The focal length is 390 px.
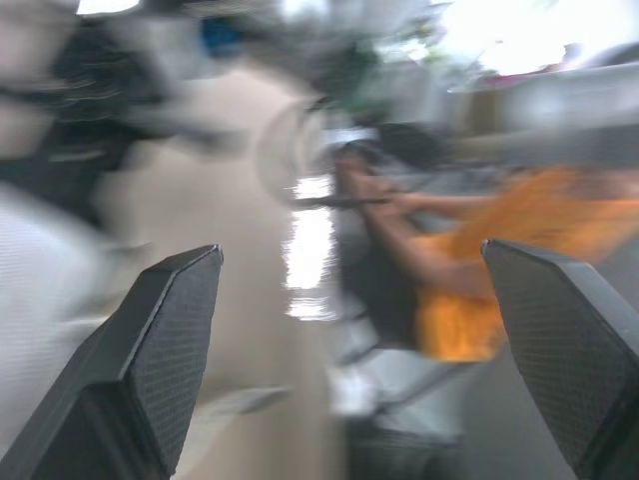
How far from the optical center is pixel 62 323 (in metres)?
0.142

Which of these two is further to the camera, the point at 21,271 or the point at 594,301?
the point at 21,271

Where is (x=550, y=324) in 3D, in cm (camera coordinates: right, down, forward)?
(4.3, 1.6, 7.3)

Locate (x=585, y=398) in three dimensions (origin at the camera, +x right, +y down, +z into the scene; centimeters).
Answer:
(4.3, 2.6, 6.3)

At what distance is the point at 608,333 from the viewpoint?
2.33 inches

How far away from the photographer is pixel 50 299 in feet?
0.471

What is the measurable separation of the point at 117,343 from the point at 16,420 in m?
0.096

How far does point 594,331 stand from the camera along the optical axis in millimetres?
62

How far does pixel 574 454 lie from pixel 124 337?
3.05 inches

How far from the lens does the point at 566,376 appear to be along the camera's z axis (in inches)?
2.68

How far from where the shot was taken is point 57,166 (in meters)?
0.166

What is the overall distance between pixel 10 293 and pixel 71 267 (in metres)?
0.021

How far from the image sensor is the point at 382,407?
20.5 cm

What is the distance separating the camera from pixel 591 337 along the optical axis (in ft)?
0.204

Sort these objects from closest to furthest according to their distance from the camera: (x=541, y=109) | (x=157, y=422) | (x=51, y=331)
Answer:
(x=157, y=422) < (x=51, y=331) < (x=541, y=109)

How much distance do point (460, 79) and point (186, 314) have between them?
10.80 inches

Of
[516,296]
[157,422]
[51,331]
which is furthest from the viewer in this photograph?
[51,331]

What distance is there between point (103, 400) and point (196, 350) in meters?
0.025

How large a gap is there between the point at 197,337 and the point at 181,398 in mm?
13

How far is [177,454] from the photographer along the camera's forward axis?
6.9 centimetres

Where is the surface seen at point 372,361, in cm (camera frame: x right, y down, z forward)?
(3.0, 7.0, 22.3)

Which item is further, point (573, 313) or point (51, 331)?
point (51, 331)

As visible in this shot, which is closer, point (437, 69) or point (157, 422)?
point (157, 422)
